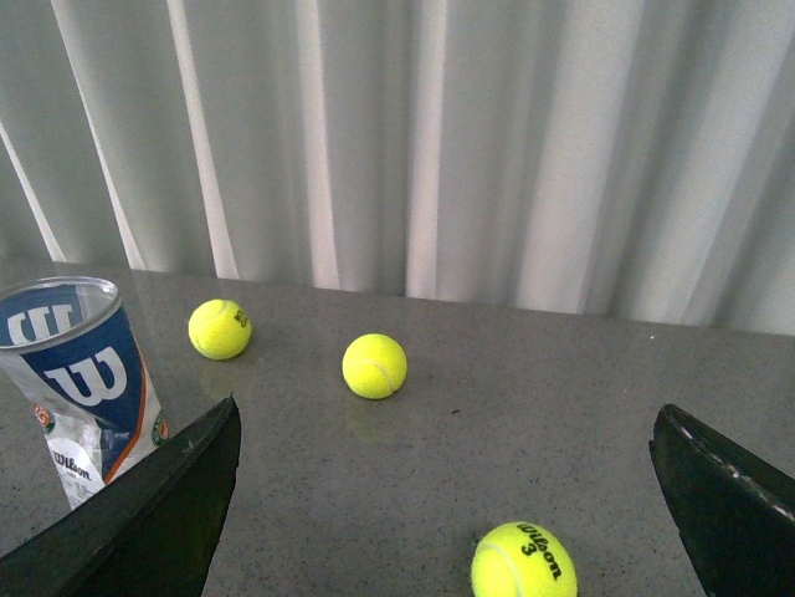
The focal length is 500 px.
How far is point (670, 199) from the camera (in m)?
0.614
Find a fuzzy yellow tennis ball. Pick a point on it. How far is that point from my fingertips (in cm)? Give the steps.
Where the fingertips would meet: pixel (436, 415), depth ≈ 10.0 cm
Fuzzy yellow tennis ball: pixel (219, 326), depth ≈ 55.5 cm
Ahead = object depth - fingertip depth = 55.5 - 10.0 = 45.5 cm
Right of the fingertips ≈ -20.9 cm
Down from the fingertips ≈ 0.2 cm
Straight-line distance = sqrt(ahead^2 + right^2 + down^2) = sqrt(45.5^2 + (-20.9)^2 + 0.2^2) = 50.1 cm
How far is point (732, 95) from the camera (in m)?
0.529
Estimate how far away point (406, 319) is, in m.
0.672
